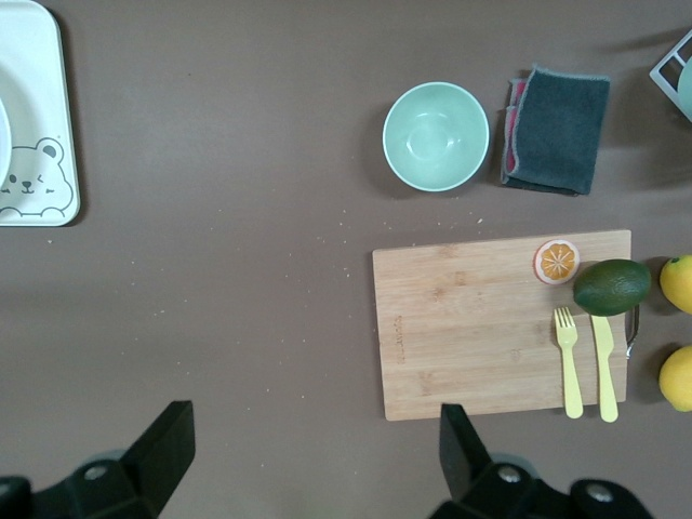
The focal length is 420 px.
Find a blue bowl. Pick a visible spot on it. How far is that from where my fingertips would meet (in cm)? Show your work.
Where the fingertips would meet: at (321, 413), depth: about 16.4 cm
Blue bowl: at (436, 135), depth: about 50.9 cm
Forward = object depth - fingertip depth = 50.9 - 16.4 = 34.5 cm
Right of the fingertips: about 11.7 cm
Down from the fingertips: about -21.3 cm
Distance = sqrt(forward^2 + right^2 + down^2) = sqrt(34.5^2 + 11.7^2 + (-21.3)^2) = 42.2 cm
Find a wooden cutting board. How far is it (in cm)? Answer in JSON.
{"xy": [467, 327], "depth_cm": 55.0}
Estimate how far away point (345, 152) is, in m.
0.529
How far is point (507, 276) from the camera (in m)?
0.537
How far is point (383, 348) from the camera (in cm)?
55.8
